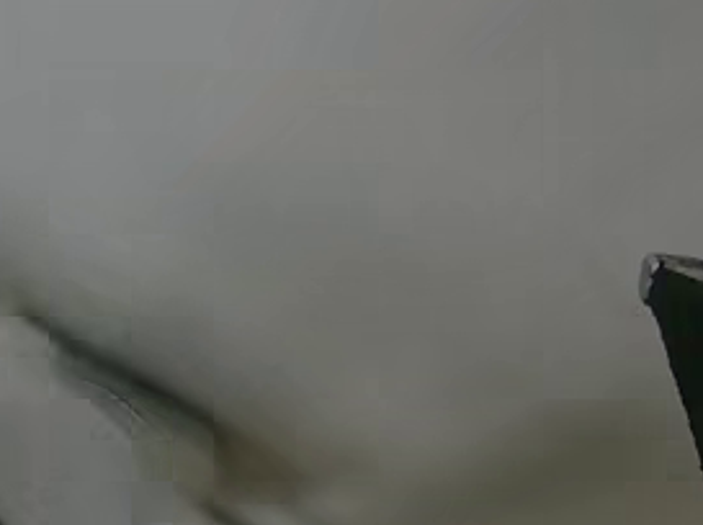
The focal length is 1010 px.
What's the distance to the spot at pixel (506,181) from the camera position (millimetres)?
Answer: 247 mm
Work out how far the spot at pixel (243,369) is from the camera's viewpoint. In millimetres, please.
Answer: 328 mm
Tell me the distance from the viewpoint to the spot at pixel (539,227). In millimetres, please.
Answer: 258 mm
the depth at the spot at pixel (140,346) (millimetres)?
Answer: 326 mm
